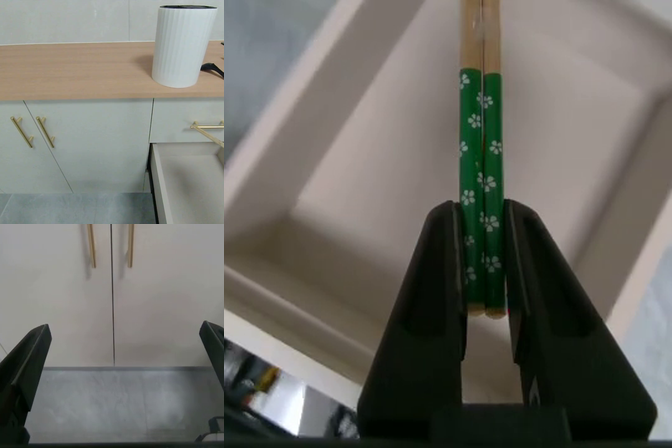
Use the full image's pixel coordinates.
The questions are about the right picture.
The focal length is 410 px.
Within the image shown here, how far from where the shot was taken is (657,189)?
38.8 centimetres

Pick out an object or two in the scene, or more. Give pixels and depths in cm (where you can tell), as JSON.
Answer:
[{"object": "chopsticks", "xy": [478, 137]}, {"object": "open drawer", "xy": [379, 174], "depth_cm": 49.4}]

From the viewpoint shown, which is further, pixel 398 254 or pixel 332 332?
pixel 398 254

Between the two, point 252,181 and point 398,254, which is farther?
point 398,254

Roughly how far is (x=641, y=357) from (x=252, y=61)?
1057mm

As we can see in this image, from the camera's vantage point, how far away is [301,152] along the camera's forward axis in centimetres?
41.1

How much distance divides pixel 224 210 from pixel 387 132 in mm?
219

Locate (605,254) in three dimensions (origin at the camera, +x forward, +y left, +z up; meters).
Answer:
(0.424, -0.164, -0.032)

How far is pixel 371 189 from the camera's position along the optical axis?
493 millimetres

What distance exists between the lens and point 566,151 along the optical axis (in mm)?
496

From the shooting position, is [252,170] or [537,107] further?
[537,107]

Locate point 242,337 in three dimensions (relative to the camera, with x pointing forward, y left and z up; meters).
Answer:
(0.294, 0.148, -0.082)

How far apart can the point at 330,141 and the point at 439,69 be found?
15.8 cm

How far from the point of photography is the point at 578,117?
0.490 meters

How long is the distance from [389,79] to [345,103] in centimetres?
7.3

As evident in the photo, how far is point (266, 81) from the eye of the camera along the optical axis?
86.1 cm

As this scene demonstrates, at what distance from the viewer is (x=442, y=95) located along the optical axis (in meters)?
0.498

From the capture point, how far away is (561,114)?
0.487 metres
